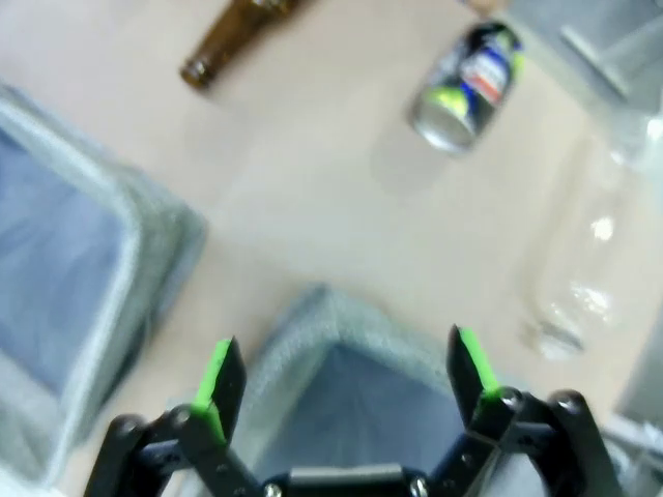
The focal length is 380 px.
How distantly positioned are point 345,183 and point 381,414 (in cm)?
17.4

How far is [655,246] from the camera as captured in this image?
0.32 m

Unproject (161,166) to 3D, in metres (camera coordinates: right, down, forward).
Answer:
(-0.125, -0.065, 0.253)

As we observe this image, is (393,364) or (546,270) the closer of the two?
(393,364)

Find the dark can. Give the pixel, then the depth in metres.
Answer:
[466,88], 0.235 metres

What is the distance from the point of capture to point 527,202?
293mm

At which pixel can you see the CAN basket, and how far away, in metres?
(342, 321), 0.250 metres

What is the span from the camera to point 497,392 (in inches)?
3.86

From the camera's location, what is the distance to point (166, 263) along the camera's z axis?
0.687 feet

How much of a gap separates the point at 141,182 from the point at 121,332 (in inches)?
4.98

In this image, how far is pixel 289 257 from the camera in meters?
0.27

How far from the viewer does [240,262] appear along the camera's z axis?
26.1cm

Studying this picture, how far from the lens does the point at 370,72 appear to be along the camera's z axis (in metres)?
0.28

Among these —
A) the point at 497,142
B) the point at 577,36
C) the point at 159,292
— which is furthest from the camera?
the point at 577,36

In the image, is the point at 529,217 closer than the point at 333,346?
No

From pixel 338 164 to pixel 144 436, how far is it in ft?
0.74

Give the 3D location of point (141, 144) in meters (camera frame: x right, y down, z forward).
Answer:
(-0.143, -0.083, 0.251)

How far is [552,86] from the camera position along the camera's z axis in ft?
0.99

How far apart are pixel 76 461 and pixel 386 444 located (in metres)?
0.27
